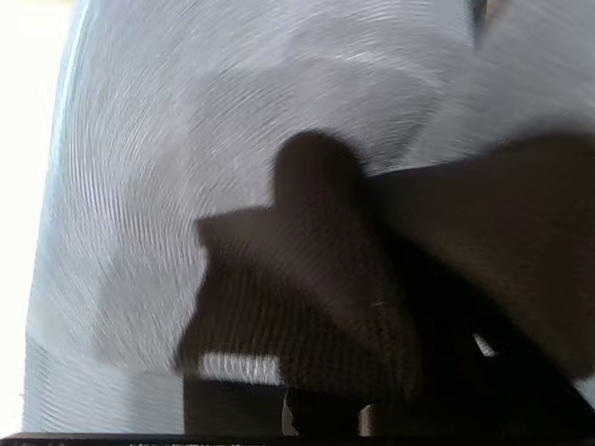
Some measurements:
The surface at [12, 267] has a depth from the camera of 132 mm.
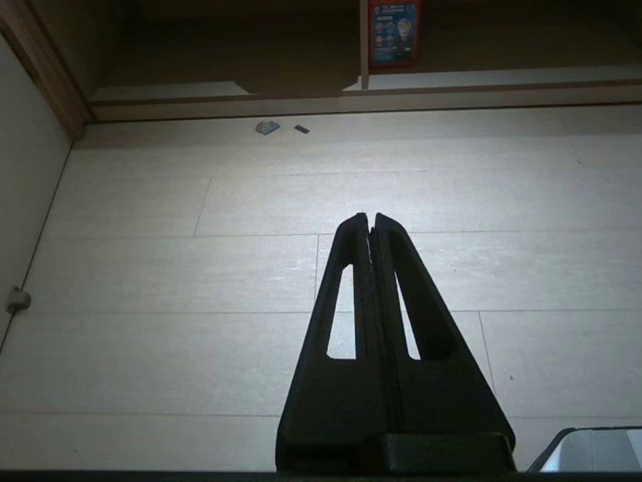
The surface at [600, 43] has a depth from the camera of 1231 mm.
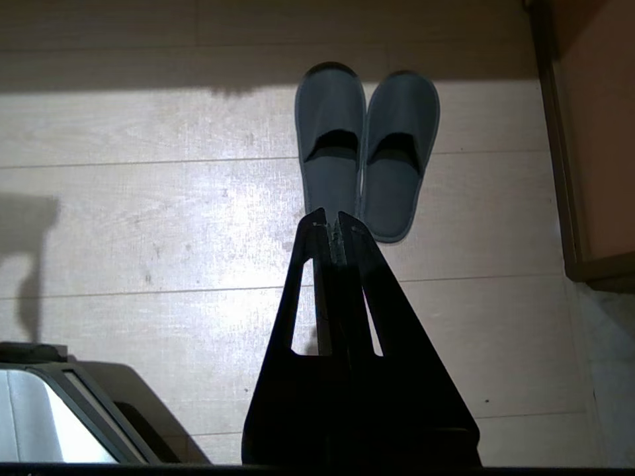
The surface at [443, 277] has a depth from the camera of 642 mm.
